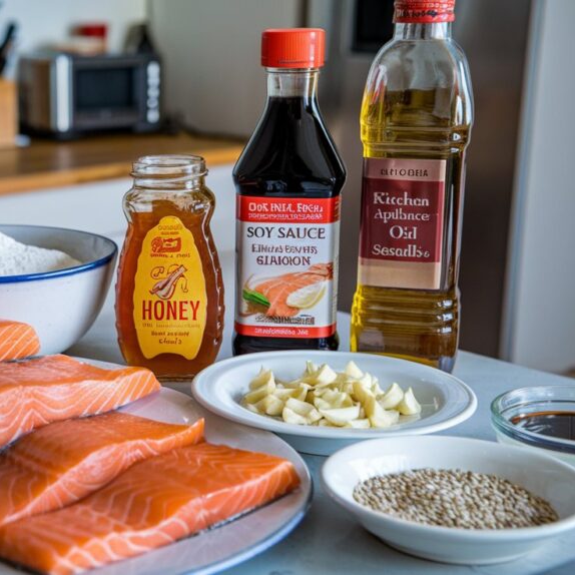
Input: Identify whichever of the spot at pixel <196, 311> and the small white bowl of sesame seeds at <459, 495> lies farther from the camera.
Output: The spot at pixel <196, 311>
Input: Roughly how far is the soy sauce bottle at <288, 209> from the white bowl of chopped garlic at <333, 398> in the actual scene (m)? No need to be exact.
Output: 0.12 m
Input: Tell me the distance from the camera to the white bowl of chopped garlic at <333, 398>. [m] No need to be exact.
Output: 0.80 m
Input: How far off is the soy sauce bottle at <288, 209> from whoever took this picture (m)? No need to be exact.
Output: 0.86 m
